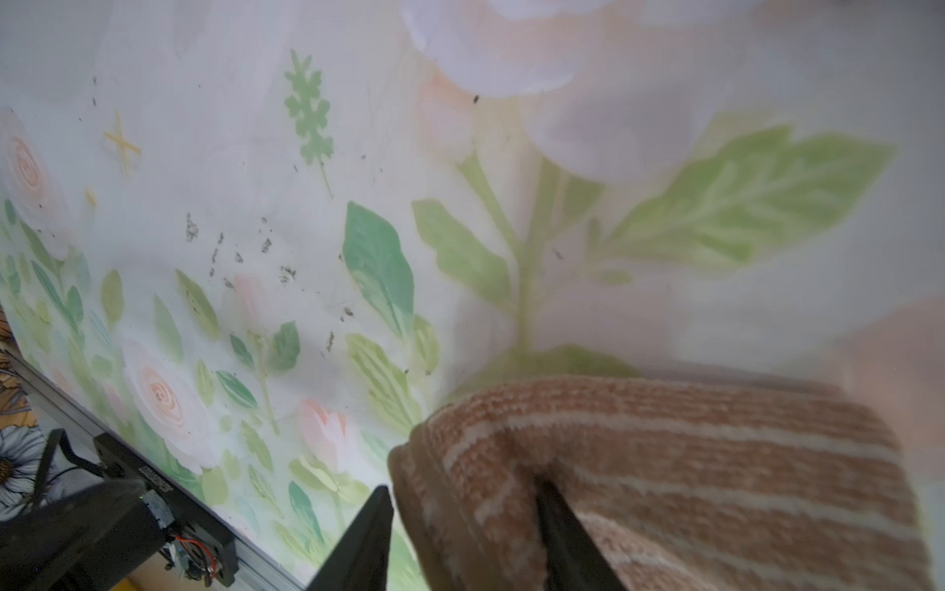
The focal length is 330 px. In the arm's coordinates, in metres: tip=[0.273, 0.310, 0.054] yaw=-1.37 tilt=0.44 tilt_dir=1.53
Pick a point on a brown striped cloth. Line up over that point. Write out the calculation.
Brown striped cloth: at (723, 487)
Spot straight below the gripper: (467, 492)
Error right in the image: about 0.061 m
Error up in the image: about 0.013 m
Image right, in the arm's axes = (cos(yaw), sin(yaw)) = (cos(-1.37), sin(-1.37)) = (0.199, -0.980)
Image up, in the arm's axes = (-sin(yaw), cos(yaw)) = (0.980, 0.199)
Move = error right * image right + error up * image up = 0.061 * (0.199, -0.980) + 0.013 * (0.980, 0.199) = (0.025, -0.057) m
Goal = tip + move = (0.273, 0.310) + (0.025, -0.057) = (0.298, 0.253) m
Length of the move = sqrt(0.025^2 + (-0.057)^2) = 0.062 m
Lined up before moving (within 0.02 m)? 0.062 >= 0.02, so no
